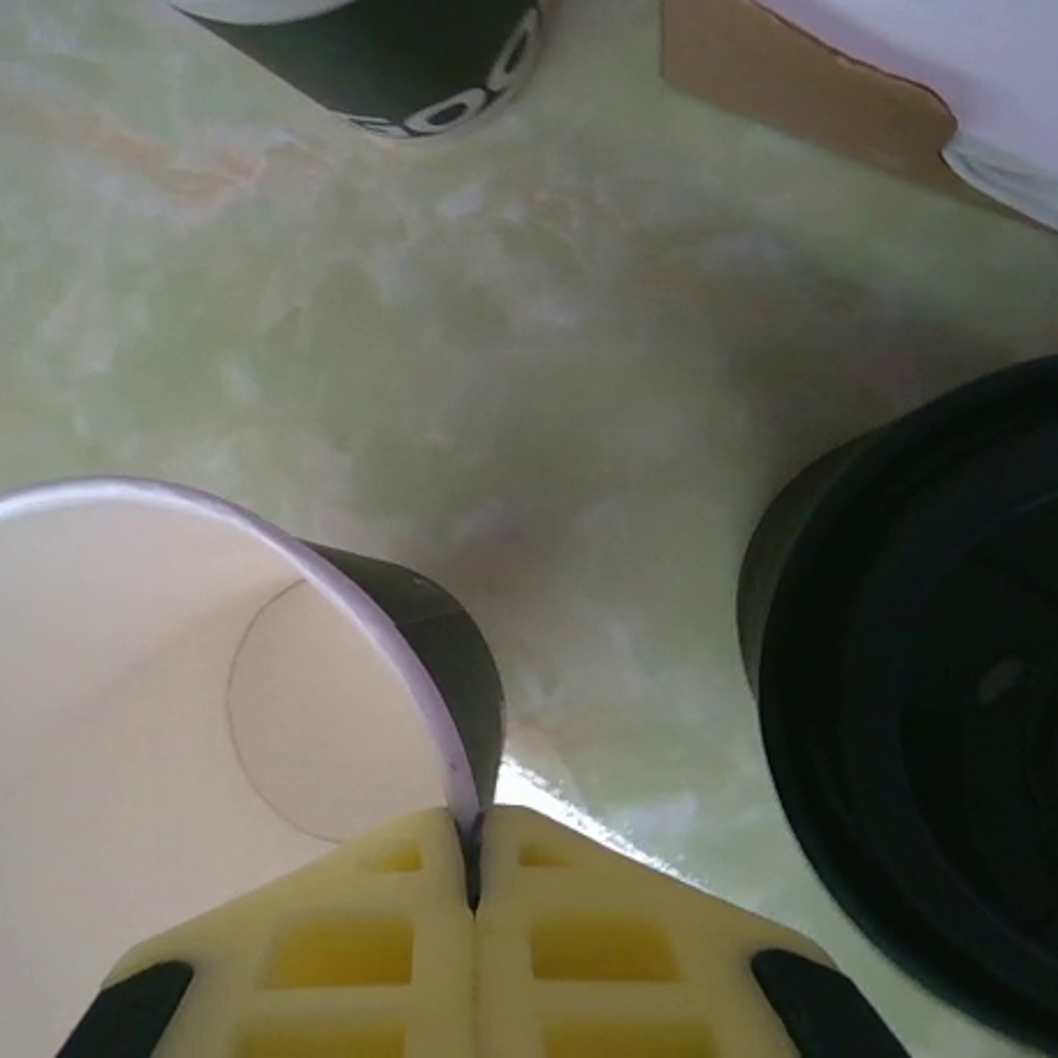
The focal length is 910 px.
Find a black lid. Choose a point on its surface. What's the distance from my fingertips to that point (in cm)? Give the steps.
Where the fingertips would meet: at (471, 856), depth ≈ 9.3 cm
Black lid: at (975, 674), depth ≈ 12.2 cm
Forward = object depth − fingertip depth = 12.2 − 9.3 = 2.9 cm
Right of the fingertips ≈ 6.9 cm
Down from the fingertips ≈ -1.3 cm
Total distance = √(forward² + right² + down²) = √(2.9² + 6.9² + (-1.3)²) = 7.6 cm
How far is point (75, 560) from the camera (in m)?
0.12
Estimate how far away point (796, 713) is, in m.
0.13
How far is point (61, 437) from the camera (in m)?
0.27
